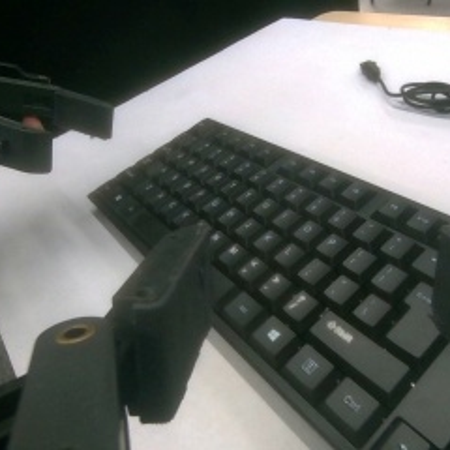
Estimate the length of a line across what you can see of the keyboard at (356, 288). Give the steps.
Physical size ≈ 12.5 cm
Edges: (265, 380), (435, 210)
Size in the image = sqrt((435 - 265)^2 + (380 - 210)^2) = 240 px
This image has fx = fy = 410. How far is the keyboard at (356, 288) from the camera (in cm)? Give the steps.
Depth = focal length * physical size / size in the image = 410 * 12.5 / 240 = 21.4 cm
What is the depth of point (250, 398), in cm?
19.1
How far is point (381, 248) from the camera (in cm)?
21.1
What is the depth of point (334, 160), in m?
0.32
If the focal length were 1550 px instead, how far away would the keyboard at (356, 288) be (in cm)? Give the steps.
Depth = focal length * physical size / size in the image = 1550 * 12.5 / 240 = 80.7 cm
